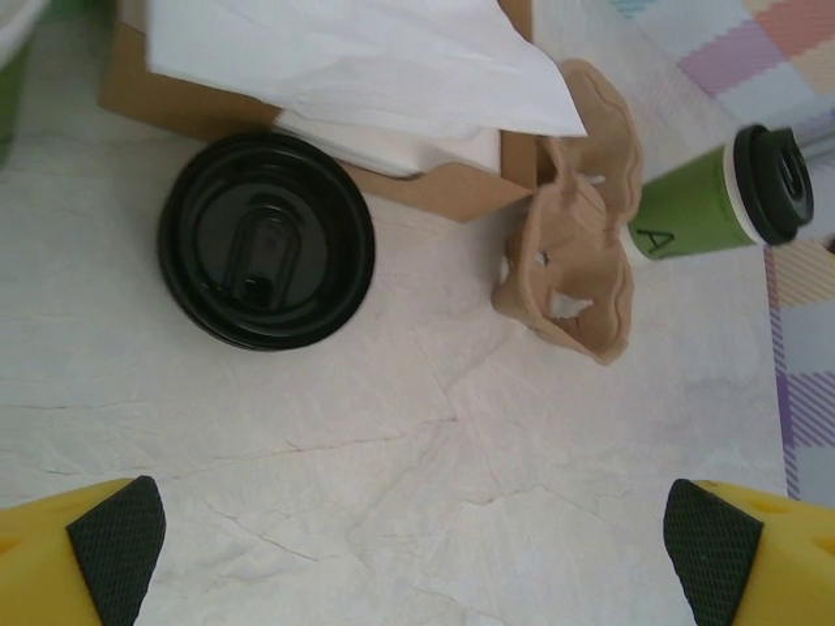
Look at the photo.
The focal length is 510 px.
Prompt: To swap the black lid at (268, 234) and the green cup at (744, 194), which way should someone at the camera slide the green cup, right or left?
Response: Left.

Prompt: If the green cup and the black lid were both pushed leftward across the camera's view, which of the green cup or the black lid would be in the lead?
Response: The black lid.

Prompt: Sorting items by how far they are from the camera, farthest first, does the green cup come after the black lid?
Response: No.

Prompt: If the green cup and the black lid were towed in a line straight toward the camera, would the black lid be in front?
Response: Yes.

